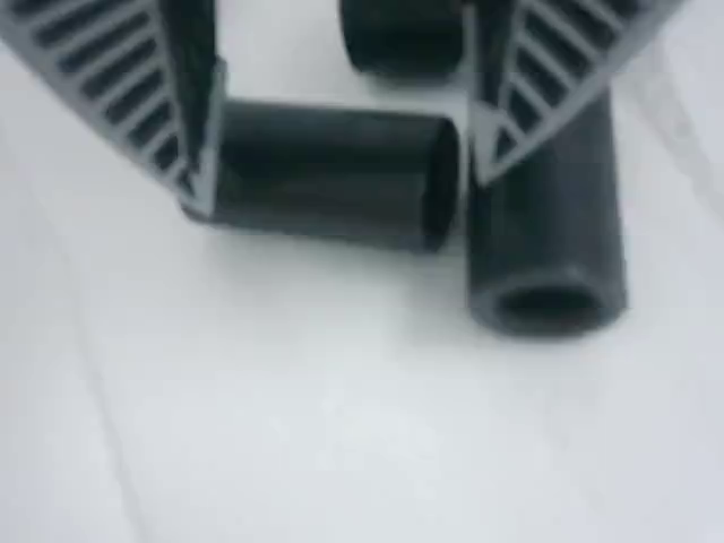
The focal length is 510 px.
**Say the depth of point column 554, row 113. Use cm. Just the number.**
7.9

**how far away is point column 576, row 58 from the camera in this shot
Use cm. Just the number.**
7.1

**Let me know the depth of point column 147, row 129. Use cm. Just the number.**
8.8

